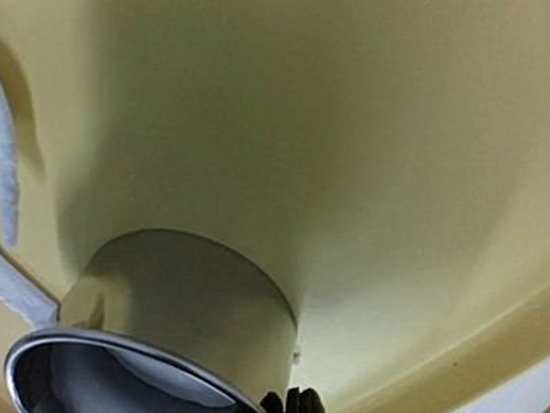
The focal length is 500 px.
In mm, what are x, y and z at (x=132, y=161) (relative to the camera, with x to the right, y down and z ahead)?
(-29, -9, 97)

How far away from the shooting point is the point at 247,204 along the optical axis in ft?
0.324

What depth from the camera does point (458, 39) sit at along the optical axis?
75 mm

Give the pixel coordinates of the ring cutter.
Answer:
[184, 315]

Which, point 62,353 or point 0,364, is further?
point 0,364

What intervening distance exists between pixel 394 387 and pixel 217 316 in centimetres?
5.9

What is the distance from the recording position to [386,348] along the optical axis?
0.116 meters

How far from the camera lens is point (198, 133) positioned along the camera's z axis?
0.092 meters

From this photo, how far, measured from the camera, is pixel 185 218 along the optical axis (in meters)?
0.103

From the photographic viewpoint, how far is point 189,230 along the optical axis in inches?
4.13

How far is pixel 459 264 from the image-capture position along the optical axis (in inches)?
3.91

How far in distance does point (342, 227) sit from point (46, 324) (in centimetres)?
9.1

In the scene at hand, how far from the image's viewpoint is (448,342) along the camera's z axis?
112 millimetres

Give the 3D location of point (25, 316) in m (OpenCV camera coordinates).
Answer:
(-0.073, 0.034, 0.132)

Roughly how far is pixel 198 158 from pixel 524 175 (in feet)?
0.206

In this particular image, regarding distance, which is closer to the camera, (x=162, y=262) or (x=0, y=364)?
(x=162, y=262)

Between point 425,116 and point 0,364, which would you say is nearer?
point 425,116

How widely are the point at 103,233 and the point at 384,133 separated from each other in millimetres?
66
